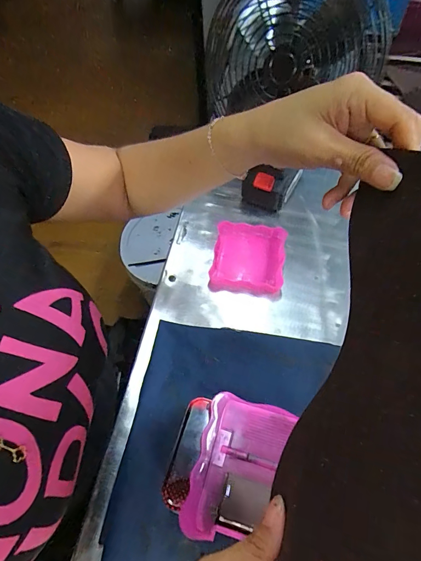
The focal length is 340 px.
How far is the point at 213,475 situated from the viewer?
0.268 meters

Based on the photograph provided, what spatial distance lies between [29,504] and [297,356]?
314mm

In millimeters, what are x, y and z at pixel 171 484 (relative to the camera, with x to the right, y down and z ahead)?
(-34, 178, 295)

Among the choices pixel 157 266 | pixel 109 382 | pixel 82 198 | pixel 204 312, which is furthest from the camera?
pixel 157 266

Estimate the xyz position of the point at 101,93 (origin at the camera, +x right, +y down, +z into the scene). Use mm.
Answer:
(-173, -297, 539)

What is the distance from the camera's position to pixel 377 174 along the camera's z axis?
0.214 meters

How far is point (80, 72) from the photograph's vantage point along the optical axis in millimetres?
514

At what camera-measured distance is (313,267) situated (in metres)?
0.511

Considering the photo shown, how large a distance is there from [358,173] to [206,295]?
311 millimetres

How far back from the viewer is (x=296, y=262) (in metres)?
0.515

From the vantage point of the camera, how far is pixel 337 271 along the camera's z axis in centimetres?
50.3

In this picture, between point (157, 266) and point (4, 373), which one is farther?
point (157, 266)

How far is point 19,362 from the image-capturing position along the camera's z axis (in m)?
0.224

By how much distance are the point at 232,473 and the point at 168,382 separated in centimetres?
17.2

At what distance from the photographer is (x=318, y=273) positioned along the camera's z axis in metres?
0.501

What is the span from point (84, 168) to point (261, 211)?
0.993ft

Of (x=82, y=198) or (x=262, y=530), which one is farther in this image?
(x=82, y=198)

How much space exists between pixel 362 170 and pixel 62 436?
0.276 metres

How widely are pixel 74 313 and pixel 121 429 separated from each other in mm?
205

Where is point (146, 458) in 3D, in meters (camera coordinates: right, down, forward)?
(-0.074, 0.204, 0.388)

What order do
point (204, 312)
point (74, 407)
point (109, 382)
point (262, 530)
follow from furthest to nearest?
point (204, 312) → point (109, 382) → point (74, 407) → point (262, 530)

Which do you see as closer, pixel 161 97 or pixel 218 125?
pixel 218 125

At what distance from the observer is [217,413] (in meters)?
0.291
